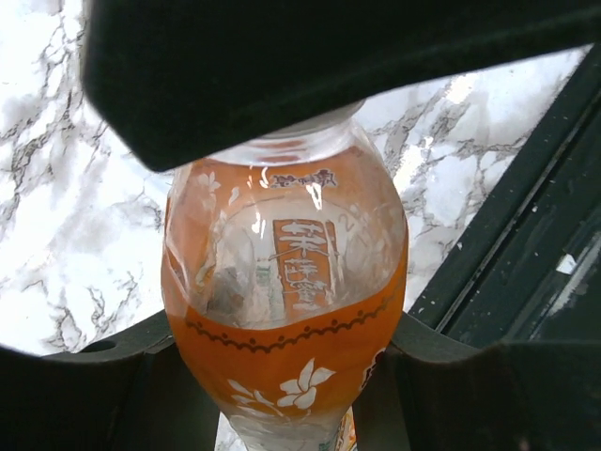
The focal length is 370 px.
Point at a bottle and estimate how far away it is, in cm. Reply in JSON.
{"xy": [285, 268], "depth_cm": 6.6}
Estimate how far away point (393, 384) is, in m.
0.061
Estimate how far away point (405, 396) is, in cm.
5.4
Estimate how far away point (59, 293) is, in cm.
27.5
